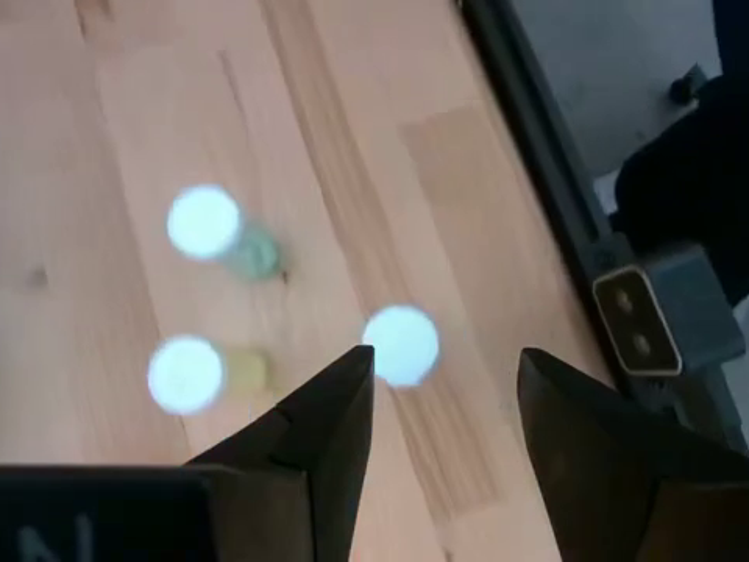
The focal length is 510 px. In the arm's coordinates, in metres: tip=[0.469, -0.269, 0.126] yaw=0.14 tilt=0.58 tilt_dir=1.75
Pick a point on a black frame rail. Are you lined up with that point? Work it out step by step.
Black frame rail: at (554, 203)
Where the gripper would land: (434, 391)
Error right in the image ≈ 0.060 m
Error up in the image ≈ 0.089 m
Image right, in the arm's axes = (cos(yaw), sin(yaw)) = (cos(0.14), sin(0.14)) = (0.990, 0.140)
Image up, in the arm's axes = (-sin(yaw), cos(yaw)) = (-0.140, 0.990)
Move = error right · image right + error up · image up = 0.060 · (0.990, 0.140) + 0.089 · (-0.140, 0.990) = (0.047, 0.097) m
Goal = tip + move = (0.469, -0.269) + (0.047, 0.097) = (0.516, -0.172) m
Length of the move = √(0.047² + 0.097²) = 0.108 m
Lined up (within 0.02 m)? 0.108 ≥ 0.02, so no
